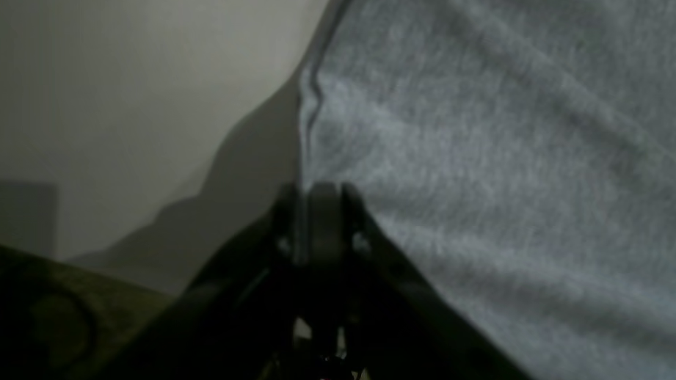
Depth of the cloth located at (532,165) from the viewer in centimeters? I'd estimate 18.2 centimeters.
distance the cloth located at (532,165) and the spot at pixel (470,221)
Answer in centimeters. About 3.8 centimeters, straight-line.
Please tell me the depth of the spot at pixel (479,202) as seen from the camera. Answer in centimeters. Looks like 17.6 centimeters.
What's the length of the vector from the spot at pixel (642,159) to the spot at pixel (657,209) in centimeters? roughly 2.7 centimeters
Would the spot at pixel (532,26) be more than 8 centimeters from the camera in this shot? Yes.
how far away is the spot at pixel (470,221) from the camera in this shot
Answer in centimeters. It's 17.6 centimeters away.
